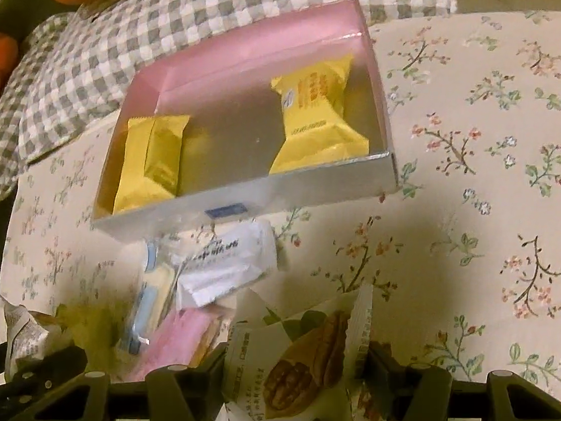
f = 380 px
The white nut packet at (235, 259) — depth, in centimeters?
~24.2 cm
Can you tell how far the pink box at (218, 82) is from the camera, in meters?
~0.358 m
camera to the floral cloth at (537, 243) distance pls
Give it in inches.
~8.3 in
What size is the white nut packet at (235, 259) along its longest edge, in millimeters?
~76 mm
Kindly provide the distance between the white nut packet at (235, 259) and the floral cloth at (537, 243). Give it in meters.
~0.202 m
